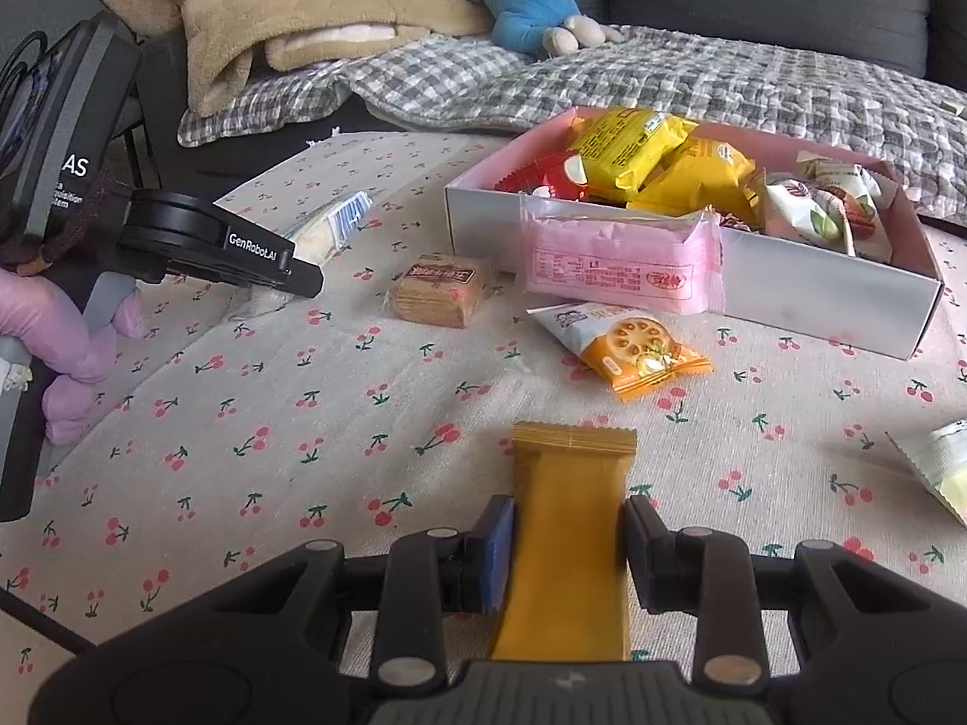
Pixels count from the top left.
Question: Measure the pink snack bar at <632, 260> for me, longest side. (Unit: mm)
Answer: 87 millimeters

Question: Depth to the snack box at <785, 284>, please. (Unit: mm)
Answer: 238 millimeters

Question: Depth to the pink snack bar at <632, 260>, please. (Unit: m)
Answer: 0.23 meters

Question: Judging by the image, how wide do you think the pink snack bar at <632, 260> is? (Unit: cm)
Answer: 4 centimeters

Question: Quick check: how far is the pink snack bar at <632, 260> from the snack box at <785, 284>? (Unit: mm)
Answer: 74 millimeters

